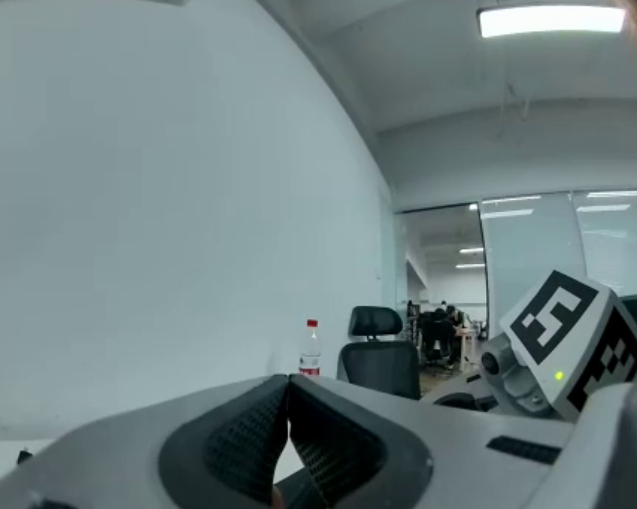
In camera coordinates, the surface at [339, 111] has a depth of 1.43 m.
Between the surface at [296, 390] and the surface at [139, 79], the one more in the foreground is the surface at [296, 390].
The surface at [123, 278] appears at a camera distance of 0.32 m.
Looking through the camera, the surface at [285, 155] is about 0.81 m away.
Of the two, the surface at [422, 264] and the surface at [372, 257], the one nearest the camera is the surface at [372, 257].
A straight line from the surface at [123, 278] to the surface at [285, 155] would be 0.69 m long.
